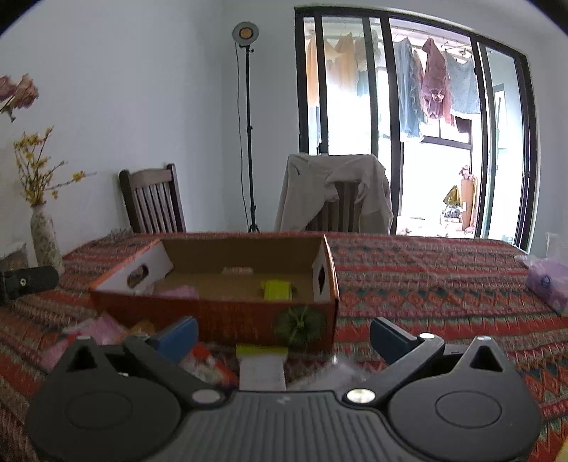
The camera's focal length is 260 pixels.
Which is nearest the camera out of the beige jacket @ (332, 191) and the open orange cardboard box @ (227, 320)?
Answer:
the open orange cardboard box
Give me the range from the camera to the lamp stand @ (249, 124). Report lengths in inches.
Answer:
around 63.9 inches
how far between the beige jacket @ (332, 191) and the yellow-green packet @ (276, 290)
Report lengths in inches.
Answer:
around 36.1 inches
